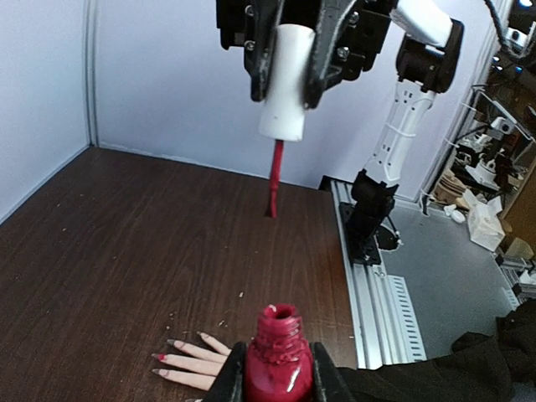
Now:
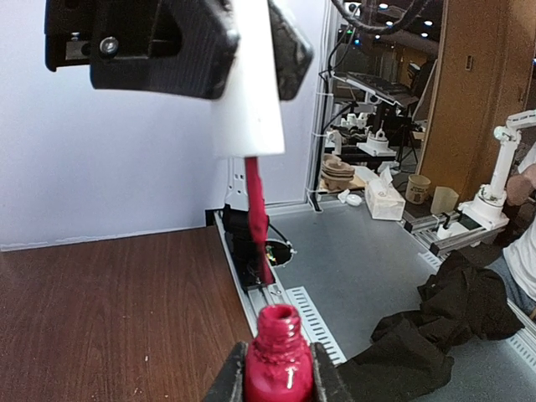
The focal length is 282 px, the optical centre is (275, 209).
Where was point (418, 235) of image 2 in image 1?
[504, 271]
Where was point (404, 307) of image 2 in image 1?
[482, 330]
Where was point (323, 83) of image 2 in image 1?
[471, 96]
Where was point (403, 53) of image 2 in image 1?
[520, 93]
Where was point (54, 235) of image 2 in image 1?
[162, 149]
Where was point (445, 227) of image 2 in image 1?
[529, 274]
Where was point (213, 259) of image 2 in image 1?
[326, 223]
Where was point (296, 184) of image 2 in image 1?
[412, 182]
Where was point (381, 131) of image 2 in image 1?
[493, 162]
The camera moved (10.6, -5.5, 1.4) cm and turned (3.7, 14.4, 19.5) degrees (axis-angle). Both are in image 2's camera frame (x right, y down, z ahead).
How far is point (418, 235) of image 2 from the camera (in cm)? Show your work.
In image 1: (504, 271)
Lens distortion: too large to triangulate
Depth ≈ 73.2 cm
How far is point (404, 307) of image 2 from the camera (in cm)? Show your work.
In image 1: (482, 330)
Lens distortion: too large to triangulate
Depth ≈ 50.2 cm
